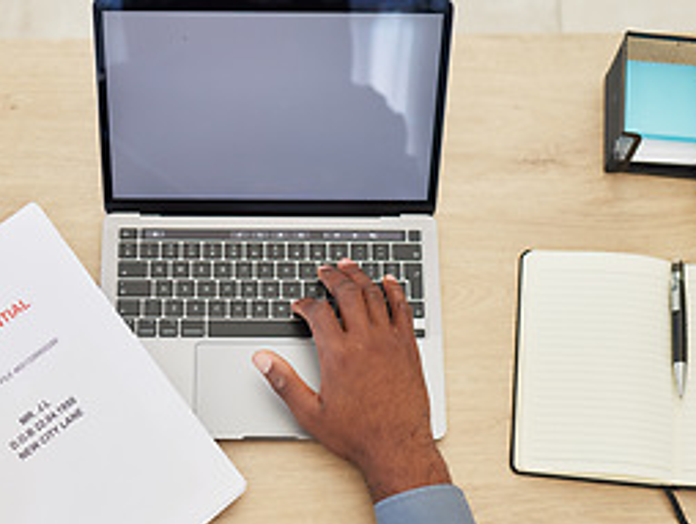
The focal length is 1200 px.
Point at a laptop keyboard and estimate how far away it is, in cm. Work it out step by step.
Pixel: (247, 278)
Opposite edges: (116, 289), (420, 262)
Size in pixels = √((420 − 116)² + (289 − 262)²) = 305 px
Actual size ≈ 27.3 cm
Depth = focal length × actual size / size in pixels = 1200 × 27.3 / 305 = 107.4 cm
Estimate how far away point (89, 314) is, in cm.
103.6
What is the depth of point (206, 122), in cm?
103.2
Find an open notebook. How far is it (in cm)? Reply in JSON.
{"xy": [637, 390], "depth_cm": 103.3}
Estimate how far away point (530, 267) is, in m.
1.076
